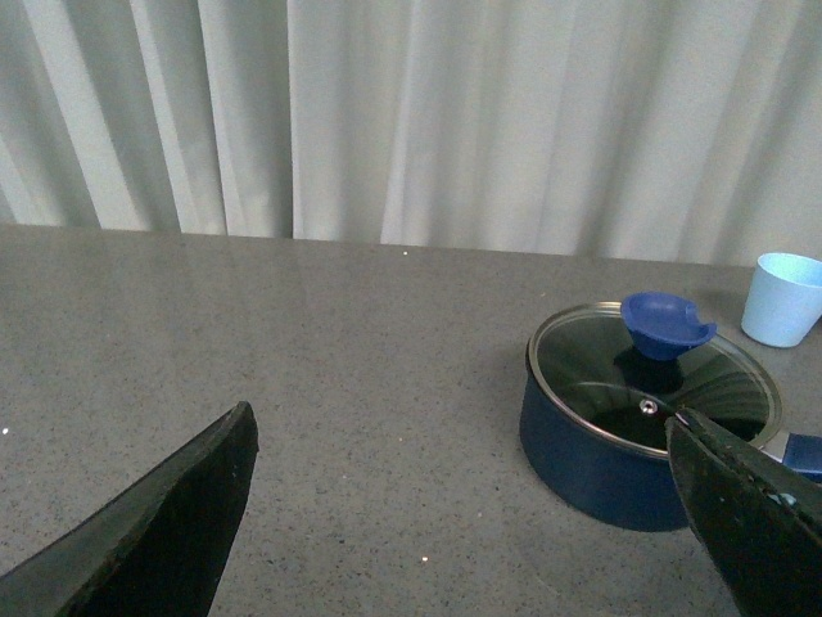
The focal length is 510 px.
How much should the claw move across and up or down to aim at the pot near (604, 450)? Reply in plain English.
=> You point straight at the pot near (604, 450) after moving 11.2 centimeters right and 16.2 centimeters down.
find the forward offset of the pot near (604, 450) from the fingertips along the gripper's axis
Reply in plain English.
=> Projected onto the approach axis, the distance from the fingertips to the pot near (604, 450) comes to 15.6 centimeters.
